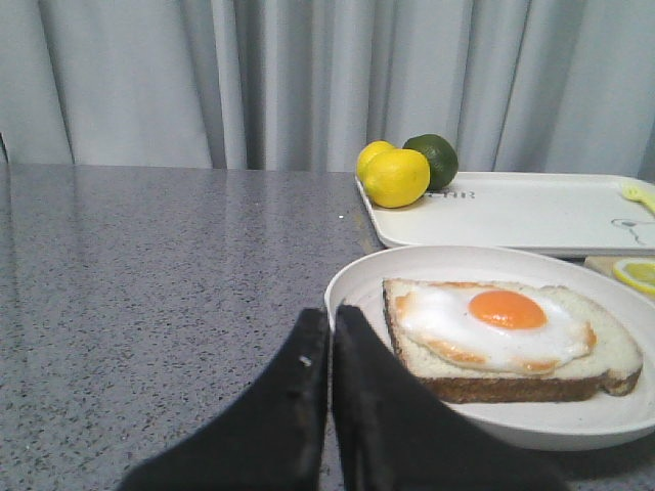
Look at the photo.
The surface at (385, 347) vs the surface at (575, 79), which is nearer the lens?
The surface at (385, 347).
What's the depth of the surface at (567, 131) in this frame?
76.1 cm.
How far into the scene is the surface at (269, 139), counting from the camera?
71.3 cm.
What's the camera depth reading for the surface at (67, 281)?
36.8 cm.
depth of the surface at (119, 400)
24.7 cm.
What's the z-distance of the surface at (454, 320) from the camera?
27.6 cm.
